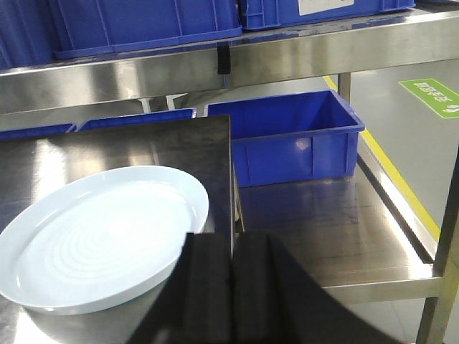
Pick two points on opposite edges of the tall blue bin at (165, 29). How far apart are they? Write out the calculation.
True span ≈ 34.1 cm
Edges: (57, 29), (241, 29)
Apparent span = 241 - 57 = 184 px
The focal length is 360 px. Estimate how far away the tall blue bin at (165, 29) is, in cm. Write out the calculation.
Depth = focal length * true span / apparent span = 360 * 34.1 / 184 = 66.7 cm
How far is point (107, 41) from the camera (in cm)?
67.8
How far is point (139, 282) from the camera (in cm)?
25.6
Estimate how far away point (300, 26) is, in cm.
67.7
